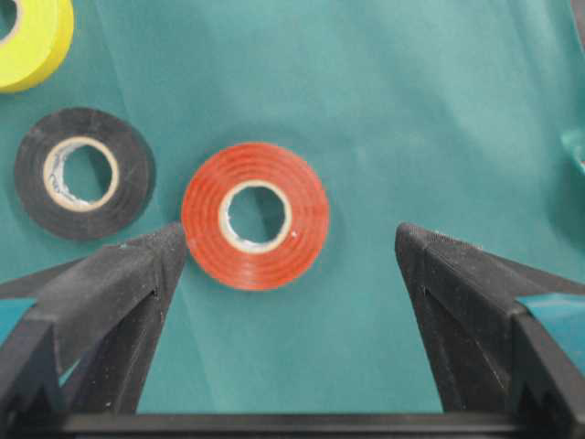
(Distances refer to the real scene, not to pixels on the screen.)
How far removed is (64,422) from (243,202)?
0.746 ft

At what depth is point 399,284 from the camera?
0.322 meters

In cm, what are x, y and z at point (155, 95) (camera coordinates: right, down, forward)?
(-7.0, -6.5, 31.5)

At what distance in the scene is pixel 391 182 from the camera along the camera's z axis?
0.319 meters

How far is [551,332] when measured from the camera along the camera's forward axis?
9.1 cm

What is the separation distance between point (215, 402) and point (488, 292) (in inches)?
9.76

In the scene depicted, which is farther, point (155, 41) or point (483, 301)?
point (155, 41)

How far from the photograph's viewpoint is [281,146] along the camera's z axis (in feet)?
1.041

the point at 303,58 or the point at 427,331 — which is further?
the point at 303,58

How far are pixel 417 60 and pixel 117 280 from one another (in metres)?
0.247

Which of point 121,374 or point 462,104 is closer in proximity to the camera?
point 121,374

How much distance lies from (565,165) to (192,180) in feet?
0.668

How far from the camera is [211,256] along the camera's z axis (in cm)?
30.2

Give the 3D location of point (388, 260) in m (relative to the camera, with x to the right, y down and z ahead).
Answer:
(0.058, 0.025, 0.321)

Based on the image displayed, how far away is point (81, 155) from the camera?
0.315 metres

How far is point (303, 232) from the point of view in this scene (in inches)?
11.88

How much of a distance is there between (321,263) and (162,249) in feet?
0.616

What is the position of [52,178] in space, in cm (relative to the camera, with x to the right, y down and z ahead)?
(-12.0, -1.9, 30.0)

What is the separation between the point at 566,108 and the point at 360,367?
182mm

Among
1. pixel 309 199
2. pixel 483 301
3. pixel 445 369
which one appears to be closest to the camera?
pixel 483 301

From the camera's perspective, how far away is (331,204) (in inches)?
12.57

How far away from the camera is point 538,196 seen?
32.0 centimetres

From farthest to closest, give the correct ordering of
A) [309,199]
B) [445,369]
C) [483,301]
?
[309,199] → [445,369] → [483,301]
